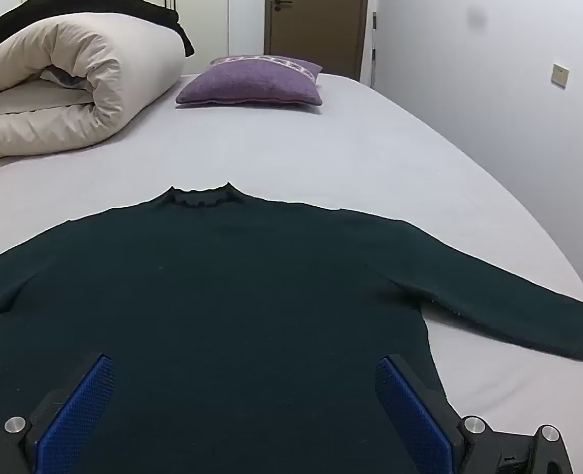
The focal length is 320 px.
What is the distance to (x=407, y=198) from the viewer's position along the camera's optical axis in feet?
1.79

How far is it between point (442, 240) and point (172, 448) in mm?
438

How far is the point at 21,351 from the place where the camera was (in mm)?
203

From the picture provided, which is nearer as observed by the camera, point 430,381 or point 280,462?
point 280,462

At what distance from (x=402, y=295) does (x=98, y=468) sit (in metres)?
0.33

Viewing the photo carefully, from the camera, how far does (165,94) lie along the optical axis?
43.38 inches

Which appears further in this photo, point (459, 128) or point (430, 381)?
point (459, 128)

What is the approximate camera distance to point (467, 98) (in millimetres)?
1357

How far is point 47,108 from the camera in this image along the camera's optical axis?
60.6 cm

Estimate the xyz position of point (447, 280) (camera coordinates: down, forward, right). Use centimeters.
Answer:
(4.9, 36.6, 19.8)

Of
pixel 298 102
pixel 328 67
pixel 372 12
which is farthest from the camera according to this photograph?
pixel 328 67

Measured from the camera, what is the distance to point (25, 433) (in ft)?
0.17

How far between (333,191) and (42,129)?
712 mm

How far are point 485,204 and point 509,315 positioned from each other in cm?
32.2

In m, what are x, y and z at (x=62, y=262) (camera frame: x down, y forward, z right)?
(0.025, 0.314, -0.275)

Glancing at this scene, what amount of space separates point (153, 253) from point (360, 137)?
2.029 ft

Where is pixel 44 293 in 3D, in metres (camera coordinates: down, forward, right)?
(0.055, 0.264, -0.263)

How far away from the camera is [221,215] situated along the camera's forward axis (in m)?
0.43

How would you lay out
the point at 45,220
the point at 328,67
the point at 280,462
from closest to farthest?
1. the point at 280,462
2. the point at 45,220
3. the point at 328,67

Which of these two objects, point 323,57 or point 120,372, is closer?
point 120,372

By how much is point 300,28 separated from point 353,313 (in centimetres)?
277.8

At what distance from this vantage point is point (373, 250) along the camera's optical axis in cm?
38.5

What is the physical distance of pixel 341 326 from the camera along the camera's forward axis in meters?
0.29
